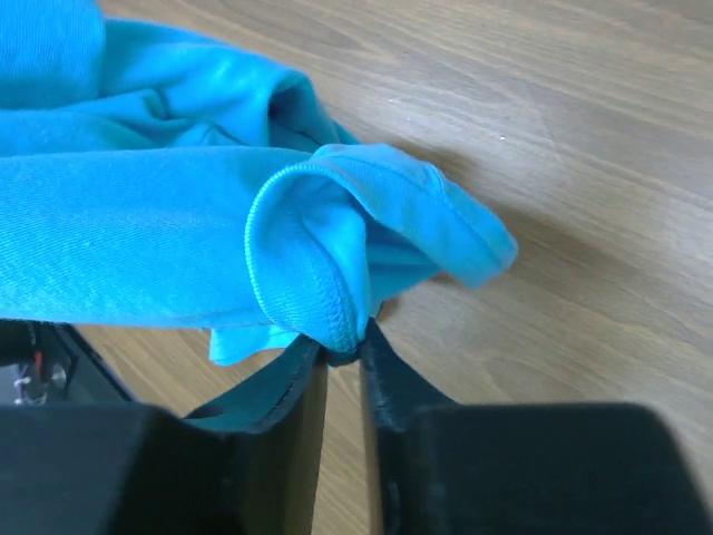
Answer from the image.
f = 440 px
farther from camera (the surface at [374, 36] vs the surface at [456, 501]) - The surface at [374, 36]
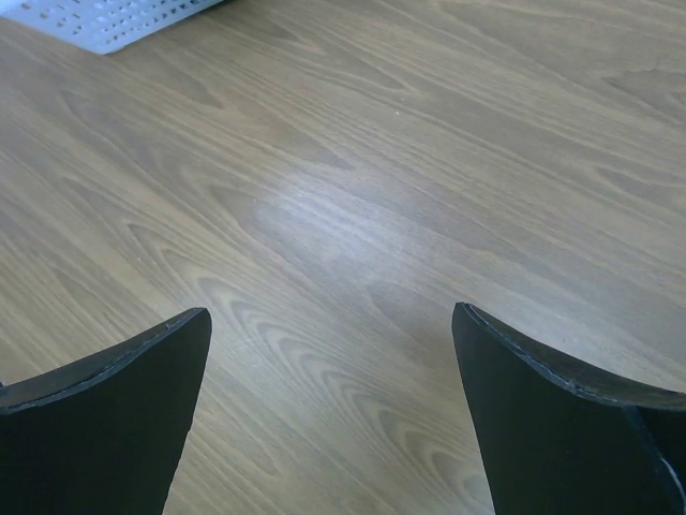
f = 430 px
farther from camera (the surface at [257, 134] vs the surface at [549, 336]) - The surface at [257, 134]
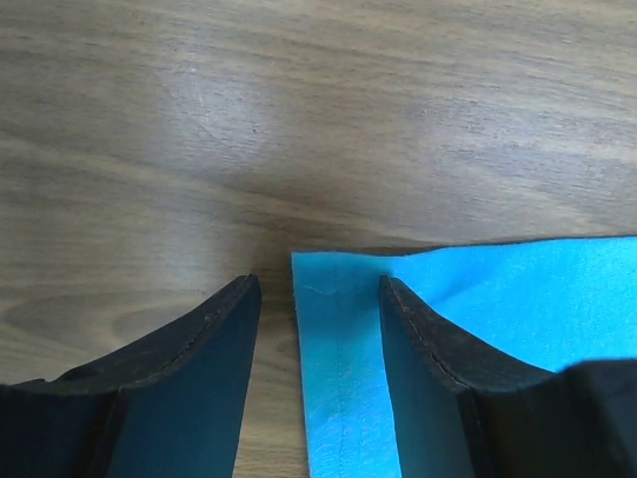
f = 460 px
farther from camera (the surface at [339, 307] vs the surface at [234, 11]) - The surface at [339, 307]
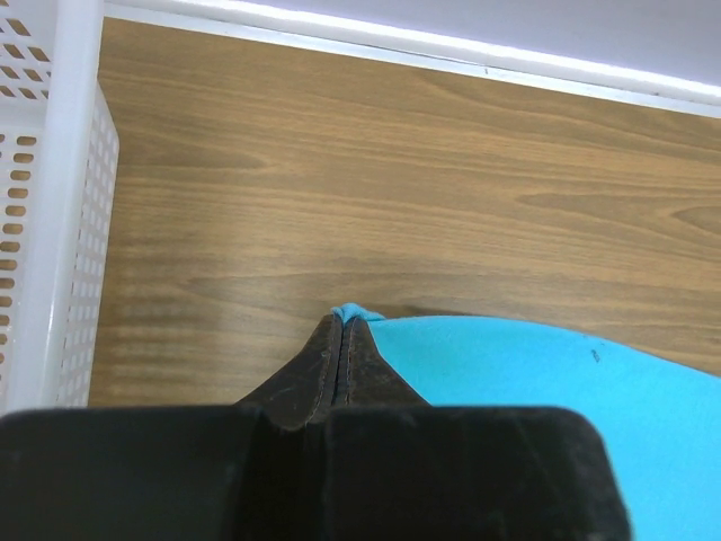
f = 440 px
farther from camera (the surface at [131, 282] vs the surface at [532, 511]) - The surface at [131, 282]
